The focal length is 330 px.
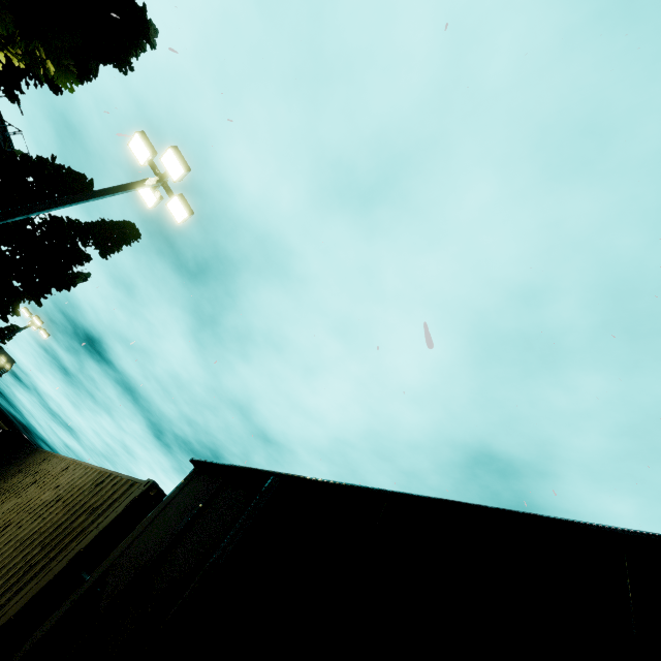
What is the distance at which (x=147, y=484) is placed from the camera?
177 inches

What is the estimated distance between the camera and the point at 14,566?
4422 millimetres

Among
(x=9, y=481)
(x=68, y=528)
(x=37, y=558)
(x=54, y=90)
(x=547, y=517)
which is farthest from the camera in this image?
(x=54, y=90)

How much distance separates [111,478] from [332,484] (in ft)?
16.0

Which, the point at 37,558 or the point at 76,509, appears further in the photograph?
the point at 76,509

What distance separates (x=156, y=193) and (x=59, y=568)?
9.50m

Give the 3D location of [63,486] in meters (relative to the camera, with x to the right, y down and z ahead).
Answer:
(-5.01, 2.94, 6.20)

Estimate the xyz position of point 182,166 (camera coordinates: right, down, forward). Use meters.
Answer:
(-3.94, -4.35, 8.78)

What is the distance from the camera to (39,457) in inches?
367

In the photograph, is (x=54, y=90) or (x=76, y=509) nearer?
(x=76, y=509)

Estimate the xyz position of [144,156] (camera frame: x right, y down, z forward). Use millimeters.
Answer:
(-5244, -4895, 9297)

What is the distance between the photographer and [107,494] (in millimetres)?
5043

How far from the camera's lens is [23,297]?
29.2 m

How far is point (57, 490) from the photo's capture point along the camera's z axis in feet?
20.3

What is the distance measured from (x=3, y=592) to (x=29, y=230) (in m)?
24.5

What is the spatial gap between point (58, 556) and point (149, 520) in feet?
6.68

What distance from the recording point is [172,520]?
10.3 ft

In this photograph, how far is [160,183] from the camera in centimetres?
951

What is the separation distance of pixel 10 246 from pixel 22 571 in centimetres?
2590

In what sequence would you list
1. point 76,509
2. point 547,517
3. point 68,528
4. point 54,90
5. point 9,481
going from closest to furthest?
point 547,517 → point 68,528 → point 76,509 → point 9,481 → point 54,90

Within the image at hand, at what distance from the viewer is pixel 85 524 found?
447 cm

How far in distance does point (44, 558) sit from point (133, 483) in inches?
46.9

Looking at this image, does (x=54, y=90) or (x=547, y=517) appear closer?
(x=547, y=517)
